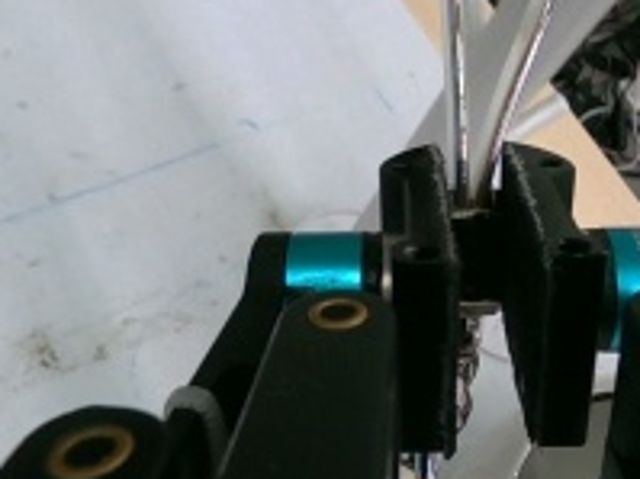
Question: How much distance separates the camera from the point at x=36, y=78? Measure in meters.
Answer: 0.297 m.

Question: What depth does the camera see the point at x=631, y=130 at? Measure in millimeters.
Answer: 1278 mm.

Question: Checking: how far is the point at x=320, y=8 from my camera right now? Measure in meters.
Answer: 0.355 m.

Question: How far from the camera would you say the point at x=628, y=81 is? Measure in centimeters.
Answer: 133.5 cm.

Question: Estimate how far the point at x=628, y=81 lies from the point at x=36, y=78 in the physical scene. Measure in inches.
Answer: 51.0 in.

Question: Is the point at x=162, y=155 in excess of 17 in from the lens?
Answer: Nope.

